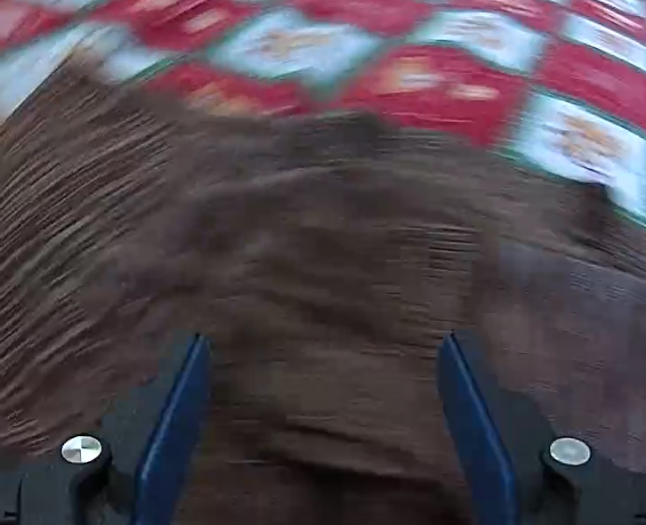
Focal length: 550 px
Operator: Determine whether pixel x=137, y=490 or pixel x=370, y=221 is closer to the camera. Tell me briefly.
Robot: Pixel x=137, y=490, I think.
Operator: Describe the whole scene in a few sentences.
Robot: A large piece of wrinkled dark brown fabric fills most of the view. Behind it is a surface with a pattern of red and white diamonds edged in green. Two dark blue gripper fingers reach in from the bottom, and the picture is somewhat blurred.
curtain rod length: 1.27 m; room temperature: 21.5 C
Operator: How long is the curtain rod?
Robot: The curtain rod is 1.27 m long.
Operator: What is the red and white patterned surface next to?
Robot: The brown fabric
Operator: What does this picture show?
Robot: It shows an open gripper with two blue-edged fingers over crumpled brown fabric, with a red and white patterned surface beyond.
